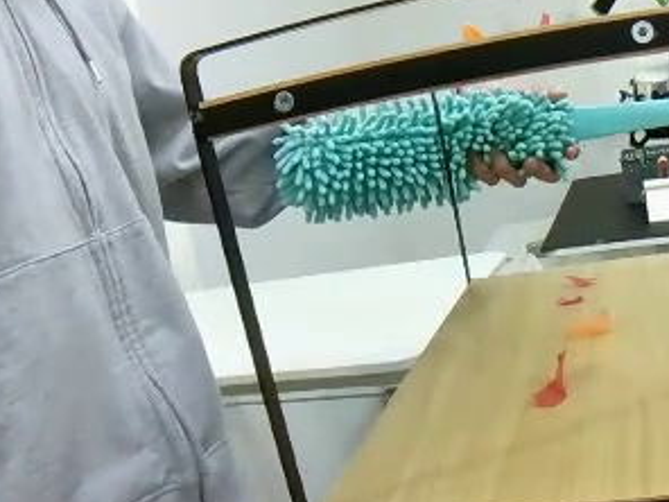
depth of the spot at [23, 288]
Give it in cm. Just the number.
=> 48.8
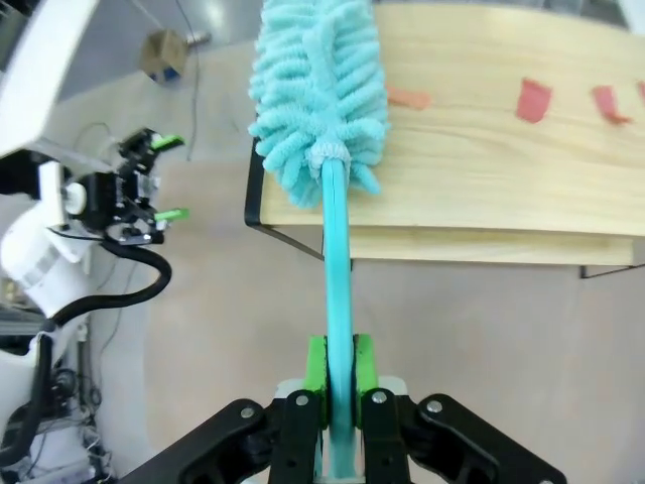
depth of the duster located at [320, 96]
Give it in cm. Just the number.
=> 14.6
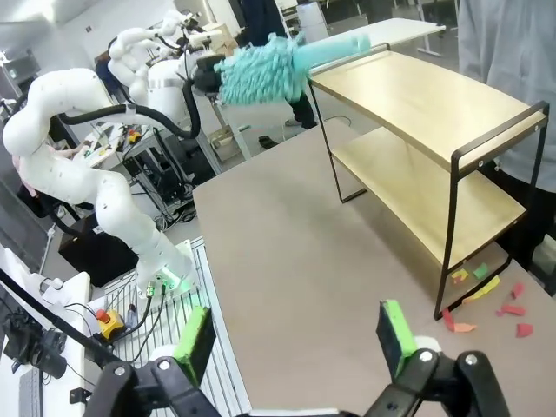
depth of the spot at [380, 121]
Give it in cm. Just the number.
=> 41.4
